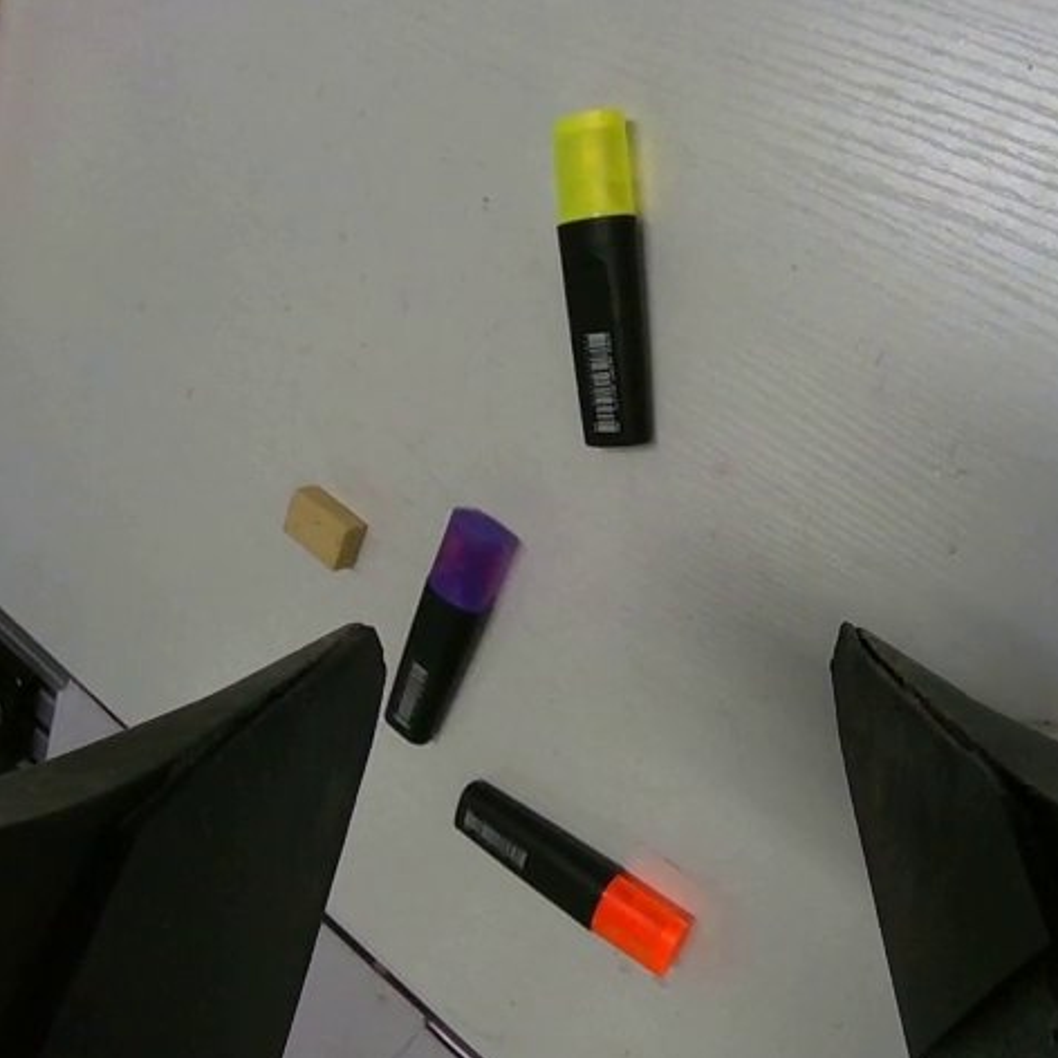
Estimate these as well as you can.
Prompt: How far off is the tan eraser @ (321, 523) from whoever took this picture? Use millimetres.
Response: 363 millimetres

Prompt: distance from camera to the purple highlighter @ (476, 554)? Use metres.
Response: 0.33 metres

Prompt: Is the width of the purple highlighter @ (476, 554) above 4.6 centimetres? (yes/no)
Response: no

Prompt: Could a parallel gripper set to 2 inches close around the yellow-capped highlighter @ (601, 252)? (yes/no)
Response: yes

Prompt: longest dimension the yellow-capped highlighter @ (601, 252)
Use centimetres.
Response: 10 centimetres

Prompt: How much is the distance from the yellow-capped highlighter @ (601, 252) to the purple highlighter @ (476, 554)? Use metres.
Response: 0.12 metres

